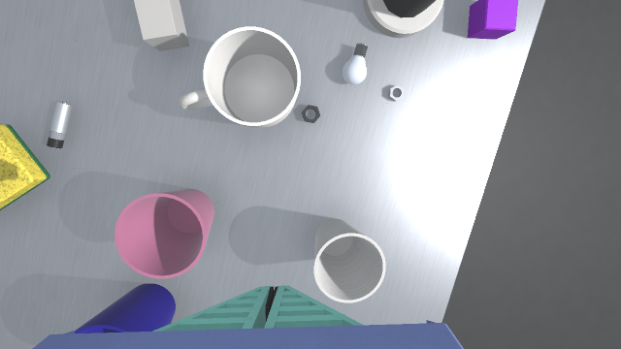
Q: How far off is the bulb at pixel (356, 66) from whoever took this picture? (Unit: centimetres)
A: 36.1 centimetres.
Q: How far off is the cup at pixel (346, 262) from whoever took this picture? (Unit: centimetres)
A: 39.1 centimetres.
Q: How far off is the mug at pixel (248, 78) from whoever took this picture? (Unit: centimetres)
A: 37.5 centimetres.
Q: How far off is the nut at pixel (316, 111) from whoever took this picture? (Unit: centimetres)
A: 38.0 centimetres.
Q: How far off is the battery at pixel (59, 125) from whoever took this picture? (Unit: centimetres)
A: 35.7 centimetres.
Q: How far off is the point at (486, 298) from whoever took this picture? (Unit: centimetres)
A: 140.8 centimetres.
